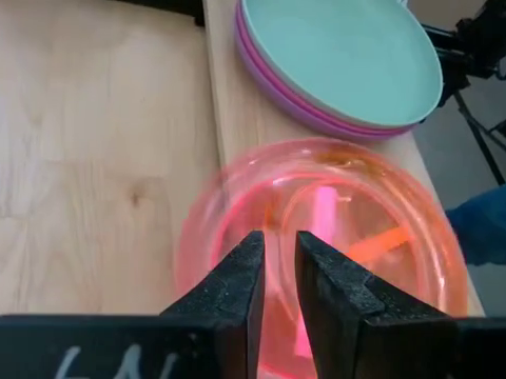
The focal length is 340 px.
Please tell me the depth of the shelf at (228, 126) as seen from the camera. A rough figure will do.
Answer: Approximately 0.26 metres.
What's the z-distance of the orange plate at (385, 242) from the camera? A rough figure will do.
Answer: About 0.25 metres.
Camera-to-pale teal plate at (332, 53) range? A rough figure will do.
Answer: The camera is 0.30 metres from the pale teal plate at (332, 53).
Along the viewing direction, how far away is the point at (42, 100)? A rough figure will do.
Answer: The point at (42, 100) sits about 0.26 metres away.
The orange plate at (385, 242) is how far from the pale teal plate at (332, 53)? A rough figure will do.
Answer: It's about 0.17 metres.
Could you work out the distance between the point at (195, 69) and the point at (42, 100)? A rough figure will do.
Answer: Somewhere around 0.14 metres.
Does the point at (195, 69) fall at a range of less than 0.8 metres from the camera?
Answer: yes
